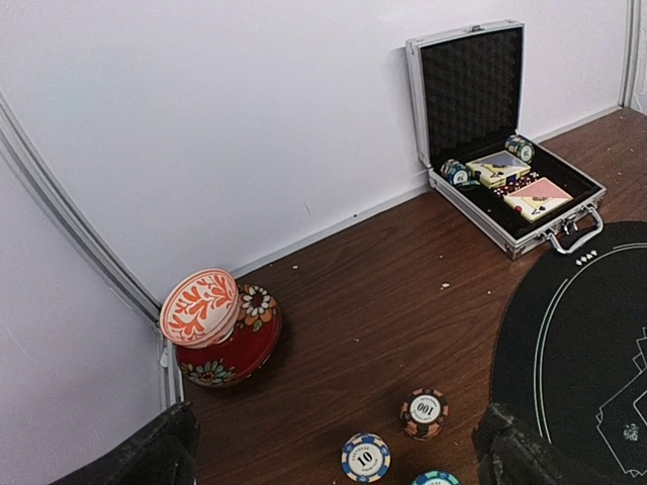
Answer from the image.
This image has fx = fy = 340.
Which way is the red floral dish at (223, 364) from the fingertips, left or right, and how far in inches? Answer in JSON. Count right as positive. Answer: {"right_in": -5.5}
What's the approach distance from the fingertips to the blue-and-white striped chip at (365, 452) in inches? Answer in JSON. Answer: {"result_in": 3.7}
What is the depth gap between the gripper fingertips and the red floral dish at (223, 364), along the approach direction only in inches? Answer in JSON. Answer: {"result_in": 9.4}
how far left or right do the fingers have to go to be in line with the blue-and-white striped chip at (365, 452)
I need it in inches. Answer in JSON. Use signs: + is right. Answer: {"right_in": 1.0}
